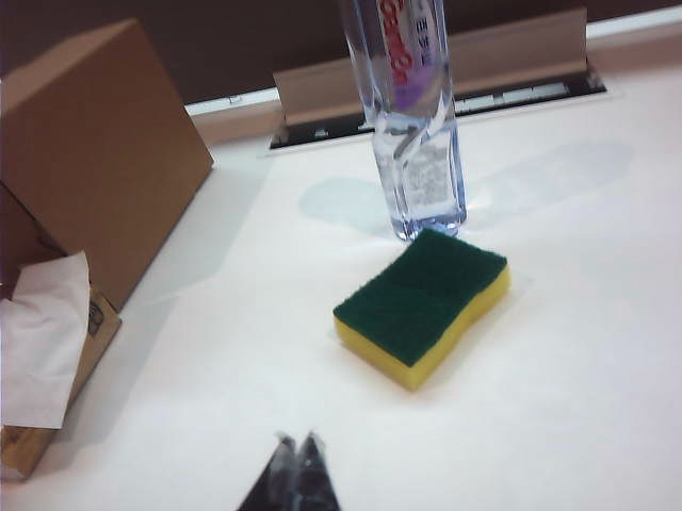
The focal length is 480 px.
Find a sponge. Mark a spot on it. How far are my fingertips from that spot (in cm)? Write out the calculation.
Where the fingertips would meet: pixel (301, 442), depth ≈ 9.6 cm
Sponge: pixel (406, 318), depth ≈ 30.4 cm
Forward = object depth - fingertip depth = 30.4 - 9.6 = 20.8 cm
Right of the fingertips ≈ 4.6 cm
Down from the fingertips ≈ 0.4 cm
Total distance = √(forward² + right² + down²) = √(20.8² + 4.6² + 0.4²) = 21.3 cm
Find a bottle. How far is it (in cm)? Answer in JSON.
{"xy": [396, 37], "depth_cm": 28.2}
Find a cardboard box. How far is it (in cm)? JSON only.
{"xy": [104, 159], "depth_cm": 41.6}
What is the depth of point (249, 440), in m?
0.298
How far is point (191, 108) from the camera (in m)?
0.747
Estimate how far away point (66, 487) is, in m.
0.306
